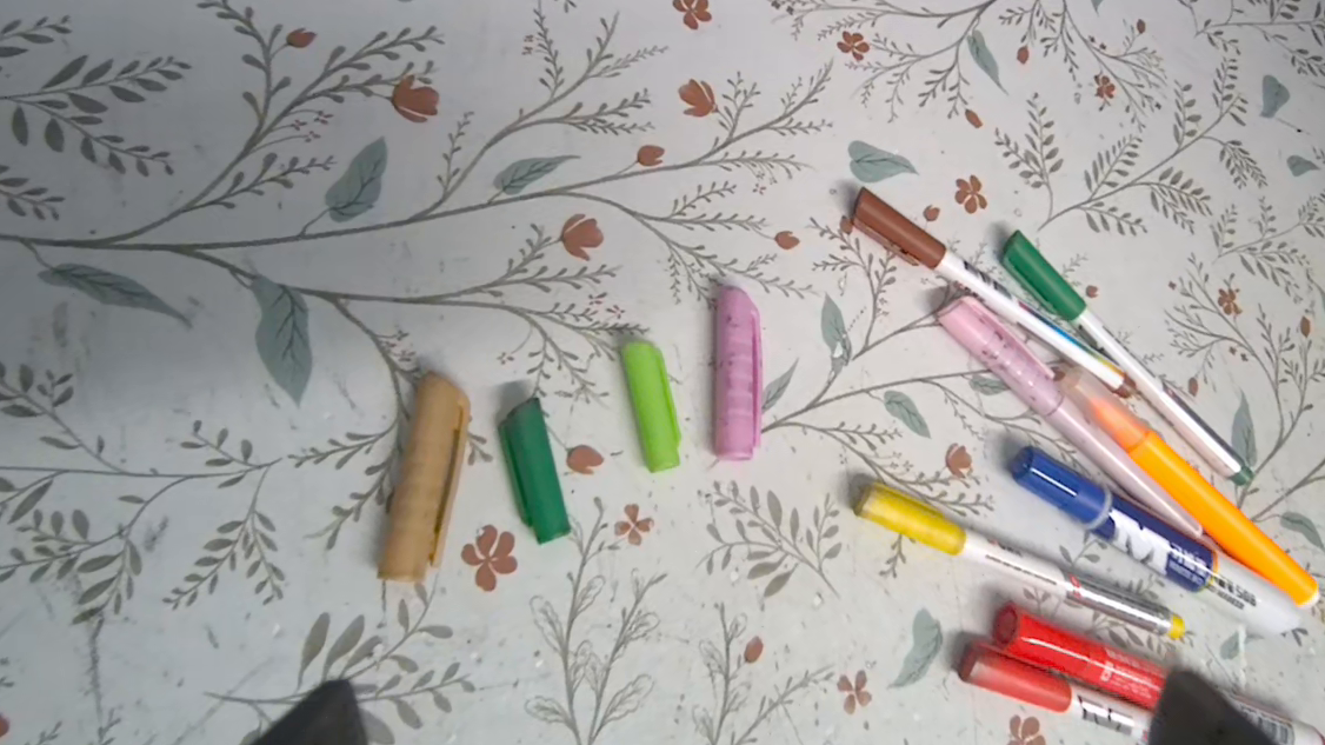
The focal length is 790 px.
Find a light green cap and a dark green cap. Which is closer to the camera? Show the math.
Light green cap: at (646, 366), depth: about 27.3 cm
Dark green cap: at (1023, 258), depth: about 33.9 cm
Compare the depths: 27.3 < 33.9
Closer: light green cap
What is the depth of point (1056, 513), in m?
0.32
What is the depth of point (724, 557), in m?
0.27
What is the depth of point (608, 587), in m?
0.26
